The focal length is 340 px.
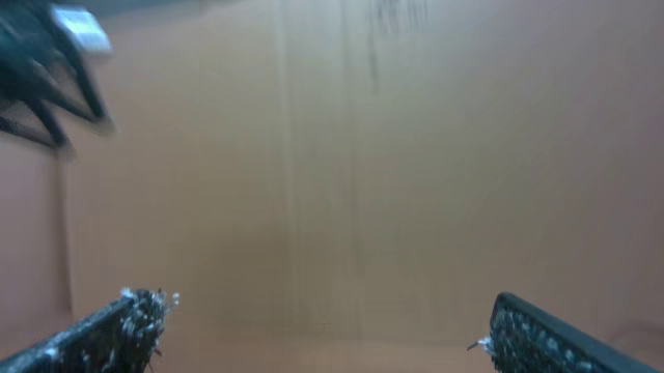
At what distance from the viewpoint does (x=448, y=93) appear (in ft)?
1.945

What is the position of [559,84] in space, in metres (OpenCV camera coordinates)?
(0.371, -0.162, 0.537)

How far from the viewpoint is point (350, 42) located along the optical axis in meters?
0.645

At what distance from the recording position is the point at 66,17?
326mm

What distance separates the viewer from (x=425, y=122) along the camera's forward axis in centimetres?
60.8

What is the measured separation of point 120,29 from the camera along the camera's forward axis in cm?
82.6

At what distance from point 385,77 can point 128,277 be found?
792mm

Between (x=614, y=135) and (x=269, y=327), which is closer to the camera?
(x=614, y=135)

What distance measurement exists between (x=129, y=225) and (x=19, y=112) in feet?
1.868

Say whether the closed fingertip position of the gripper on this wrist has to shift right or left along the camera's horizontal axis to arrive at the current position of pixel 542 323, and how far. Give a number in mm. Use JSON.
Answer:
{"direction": "right", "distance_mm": 48}

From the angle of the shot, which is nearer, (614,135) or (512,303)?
(512,303)

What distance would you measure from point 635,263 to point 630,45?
33.5 cm

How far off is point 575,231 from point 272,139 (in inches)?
22.48

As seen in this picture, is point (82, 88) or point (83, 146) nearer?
point (82, 88)

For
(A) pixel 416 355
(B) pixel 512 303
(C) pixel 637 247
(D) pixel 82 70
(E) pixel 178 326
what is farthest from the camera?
(E) pixel 178 326

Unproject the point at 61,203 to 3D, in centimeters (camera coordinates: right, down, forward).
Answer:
(-74.5, 5.2, 92.9)

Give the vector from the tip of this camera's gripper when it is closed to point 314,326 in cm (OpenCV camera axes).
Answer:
(-2.9, 25.9, 60.0)

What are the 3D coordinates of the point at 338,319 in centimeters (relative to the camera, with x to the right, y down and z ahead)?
(2.0, 27.2, 67.7)

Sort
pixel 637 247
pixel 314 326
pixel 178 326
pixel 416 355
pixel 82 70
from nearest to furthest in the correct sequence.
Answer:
1. pixel 82 70
2. pixel 637 247
3. pixel 416 355
4. pixel 314 326
5. pixel 178 326

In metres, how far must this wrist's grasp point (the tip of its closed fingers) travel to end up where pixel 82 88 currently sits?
0.333

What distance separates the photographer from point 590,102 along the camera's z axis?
52.5 cm

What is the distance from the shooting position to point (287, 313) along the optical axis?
0.713m

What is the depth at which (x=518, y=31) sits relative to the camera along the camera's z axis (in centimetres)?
55.2

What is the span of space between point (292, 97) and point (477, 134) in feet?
1.187

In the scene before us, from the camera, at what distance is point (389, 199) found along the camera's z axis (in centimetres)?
63.6

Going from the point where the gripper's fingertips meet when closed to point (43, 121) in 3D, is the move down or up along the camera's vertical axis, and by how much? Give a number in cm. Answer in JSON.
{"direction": "up", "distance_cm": 10.2}

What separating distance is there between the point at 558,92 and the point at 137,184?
2.983 feet
